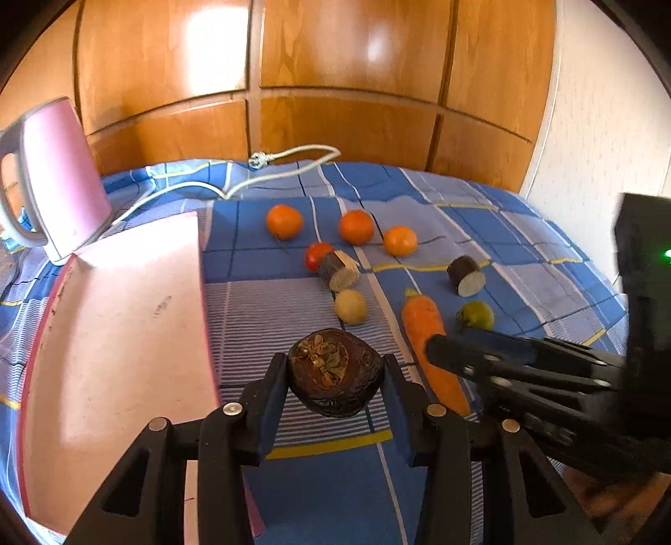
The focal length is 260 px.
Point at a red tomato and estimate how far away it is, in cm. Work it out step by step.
Location: (318, 250)
Endpoints: (306, 267), (325, 242)
Span in the image = √((325 - 306)² + (267 - 242)²) = 31 px
Actual span ≈ 2.9 cm
Depth = focal length · actual span / span in the image = 260 · 2.9 / 31 = 24.3 cm
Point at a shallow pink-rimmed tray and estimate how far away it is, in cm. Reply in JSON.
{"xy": [120, 354], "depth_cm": 14.9}
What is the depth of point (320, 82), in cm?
35.3
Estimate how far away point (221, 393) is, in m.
0.148
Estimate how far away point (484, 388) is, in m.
0.088
